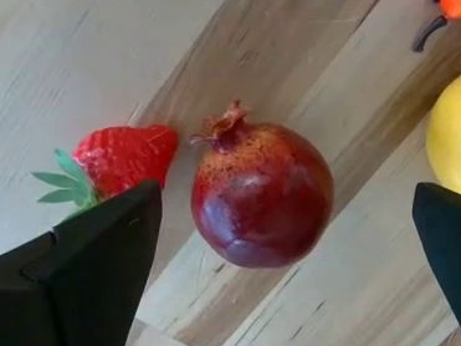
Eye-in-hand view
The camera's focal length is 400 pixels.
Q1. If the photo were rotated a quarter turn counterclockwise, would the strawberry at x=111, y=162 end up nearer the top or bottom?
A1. bottom

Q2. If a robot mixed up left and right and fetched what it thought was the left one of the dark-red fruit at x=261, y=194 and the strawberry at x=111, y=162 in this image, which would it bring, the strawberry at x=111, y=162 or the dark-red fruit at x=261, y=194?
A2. the dark-red fruit

